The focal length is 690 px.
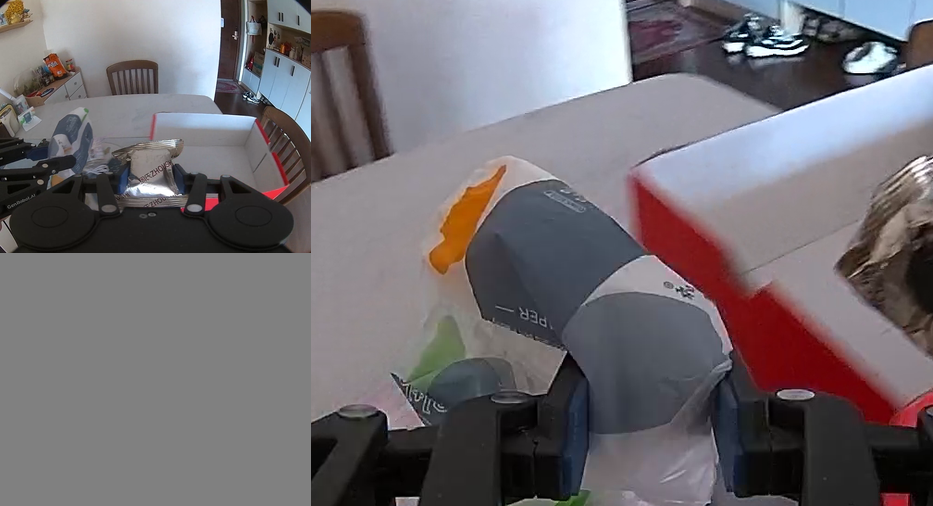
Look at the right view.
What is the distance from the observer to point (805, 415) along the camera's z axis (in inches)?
3.94

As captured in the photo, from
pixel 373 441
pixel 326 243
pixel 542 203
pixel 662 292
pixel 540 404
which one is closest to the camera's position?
pixel 373 441

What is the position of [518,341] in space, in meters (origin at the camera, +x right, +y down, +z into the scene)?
(-0.023, 0.020, 0.152)

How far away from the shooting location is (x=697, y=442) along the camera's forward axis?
0.438 feet

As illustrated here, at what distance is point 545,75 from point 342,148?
0.450 metres

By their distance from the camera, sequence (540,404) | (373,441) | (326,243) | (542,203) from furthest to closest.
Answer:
(326,243), (542,203), (540,404), (373,441)

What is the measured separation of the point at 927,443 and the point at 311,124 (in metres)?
1.259

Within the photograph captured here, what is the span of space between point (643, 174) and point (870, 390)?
0.187m

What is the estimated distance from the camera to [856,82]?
2392 mm

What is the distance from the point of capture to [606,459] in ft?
0.444

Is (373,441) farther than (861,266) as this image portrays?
No

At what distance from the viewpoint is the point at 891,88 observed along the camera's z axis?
1.458 feet

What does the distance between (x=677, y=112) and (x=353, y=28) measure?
2.300 ft

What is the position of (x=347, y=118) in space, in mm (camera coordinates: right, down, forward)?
(-504, -237, 1179)

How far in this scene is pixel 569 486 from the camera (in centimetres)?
10.5

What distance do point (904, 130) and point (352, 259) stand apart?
431mm

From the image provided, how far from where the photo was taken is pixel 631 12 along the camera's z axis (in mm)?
3168

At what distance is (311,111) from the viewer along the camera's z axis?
115.1cm

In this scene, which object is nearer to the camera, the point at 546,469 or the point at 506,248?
the point at 546,469

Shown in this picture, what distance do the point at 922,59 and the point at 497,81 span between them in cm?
85.3

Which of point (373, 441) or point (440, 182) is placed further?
point (440, 182)

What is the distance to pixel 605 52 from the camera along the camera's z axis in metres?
1.455

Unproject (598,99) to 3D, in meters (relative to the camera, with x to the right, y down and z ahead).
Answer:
(-0.025, -0.157, 0.703)
